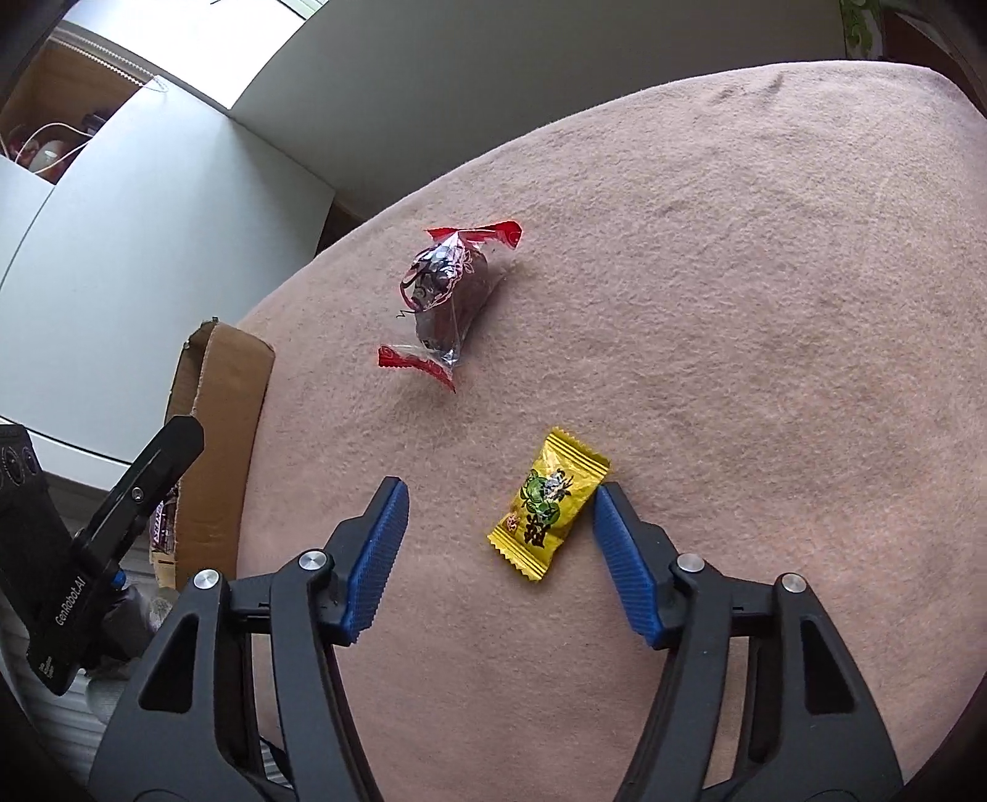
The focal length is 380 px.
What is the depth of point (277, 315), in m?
0.307
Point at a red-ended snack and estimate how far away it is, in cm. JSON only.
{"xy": [450, 279], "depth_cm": 14.9}
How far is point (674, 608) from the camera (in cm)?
6.3
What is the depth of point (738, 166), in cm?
11.9
